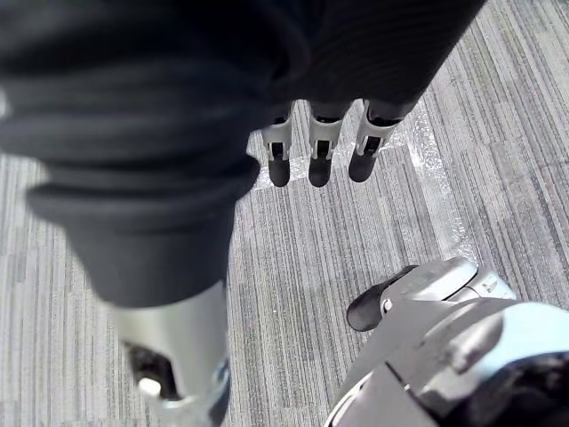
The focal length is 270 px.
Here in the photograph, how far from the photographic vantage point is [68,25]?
4.0 centimetres

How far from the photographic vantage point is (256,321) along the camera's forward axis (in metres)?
0.583

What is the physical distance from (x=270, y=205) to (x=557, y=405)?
573mm

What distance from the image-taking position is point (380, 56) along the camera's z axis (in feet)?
0.214

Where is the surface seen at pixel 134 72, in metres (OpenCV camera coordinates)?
(-0.021, -0.022, 0.039)

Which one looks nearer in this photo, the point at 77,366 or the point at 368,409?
the point at 368,409

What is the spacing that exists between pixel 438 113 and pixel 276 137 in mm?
631

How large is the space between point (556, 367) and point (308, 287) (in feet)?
1.707

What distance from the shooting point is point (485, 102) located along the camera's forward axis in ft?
1.954

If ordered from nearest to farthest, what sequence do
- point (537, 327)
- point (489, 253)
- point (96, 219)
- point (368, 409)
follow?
point (96, 219), point (537, 327), point (368, 409), point (489, 253)

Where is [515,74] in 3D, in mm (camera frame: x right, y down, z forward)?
(537, -340, 597)

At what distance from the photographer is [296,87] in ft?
0.227

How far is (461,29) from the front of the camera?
0.066 metres

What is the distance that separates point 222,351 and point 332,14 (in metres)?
0.089

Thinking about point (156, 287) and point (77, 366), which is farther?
point (77, 366)

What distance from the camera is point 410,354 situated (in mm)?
131

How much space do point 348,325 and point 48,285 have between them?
729mm

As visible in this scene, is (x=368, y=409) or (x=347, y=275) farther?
(x=347, y=275)

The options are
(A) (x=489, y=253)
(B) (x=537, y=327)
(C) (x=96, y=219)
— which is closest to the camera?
(C) (x=96, y=219)

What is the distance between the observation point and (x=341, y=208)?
593 mm

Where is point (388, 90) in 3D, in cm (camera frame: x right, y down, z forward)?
(3.3, -4.0, 7.9)

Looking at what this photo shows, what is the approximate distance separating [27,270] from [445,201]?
40.36 inches

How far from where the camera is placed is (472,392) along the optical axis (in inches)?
2.84
